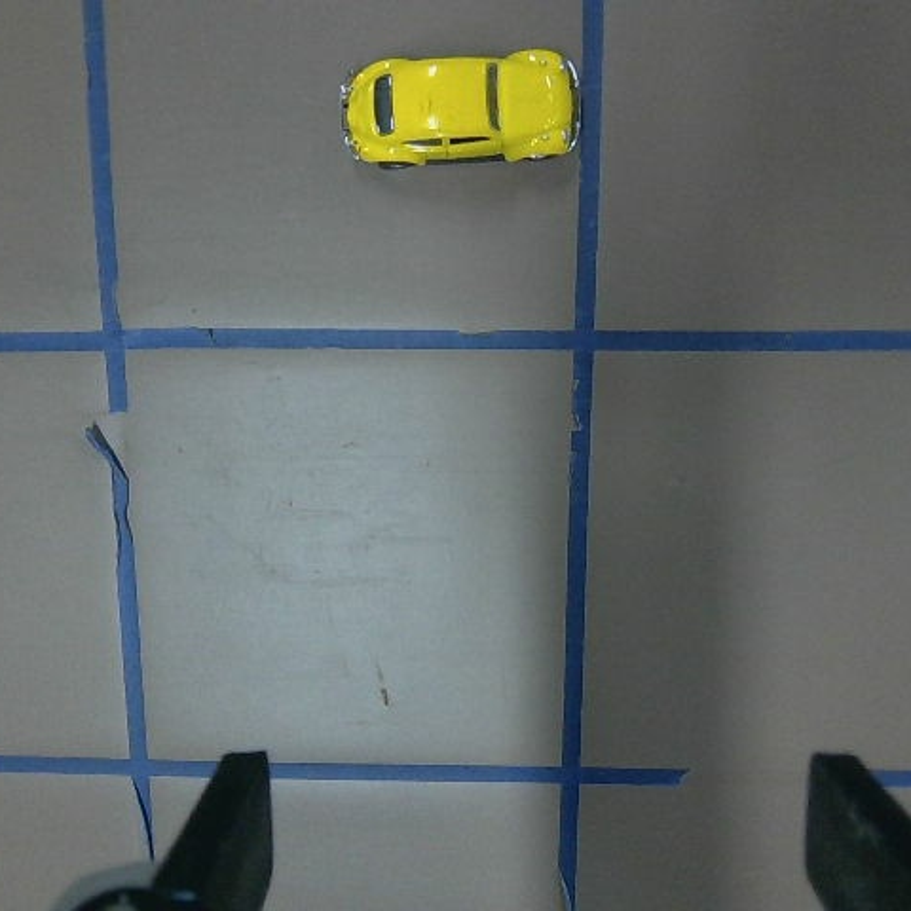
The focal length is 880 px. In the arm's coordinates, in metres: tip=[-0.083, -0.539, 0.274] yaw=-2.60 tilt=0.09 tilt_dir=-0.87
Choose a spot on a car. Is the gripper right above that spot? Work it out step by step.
Car: at (445, 109)
Spot straight below the gripper: (502, 559)
Offset right in the picture ≈ -0.022 m
Offset up in the picture ≈ 0.212 m
Picture right, in the arm's axes = (cos(yaw), sin(yaw)) = (cos(-2.60), sin(-2.60)) = (-0.857, -0.516)
Picture up, in the arm's axes = (-sin(yaw), cos(yaw)) = (0.516, -0.857)
Move = offset right × picture right + offset up × picture up = -0.022 × (-0.857, -0.516) + 0.212 × (0.516, -0.857) = (0.128, -0.170) m
New position = tip + move = (-0.083, -0.539) + (0.128, -0.170) = (0.045, -0.709) m
Distance to move = √(0.128² + (-0.170)²) = 0.213 m
Lined up (within 0.02 m)? 0.213 ≥ 0.02, so no
